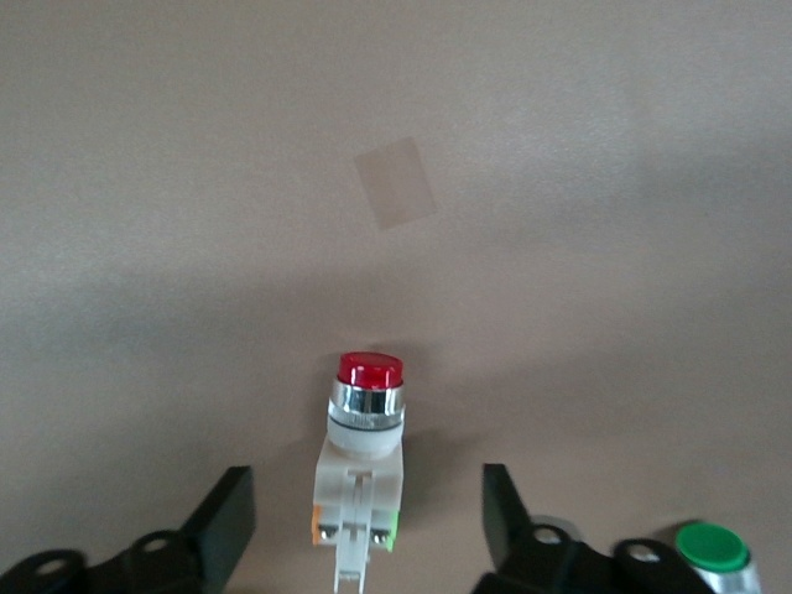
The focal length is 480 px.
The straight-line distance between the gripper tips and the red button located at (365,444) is 1.3cm.
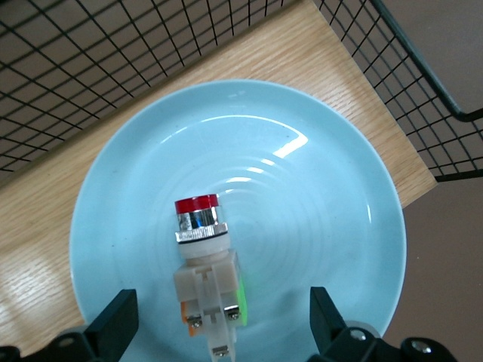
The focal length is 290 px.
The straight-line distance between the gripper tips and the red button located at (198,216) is 4.8cm.
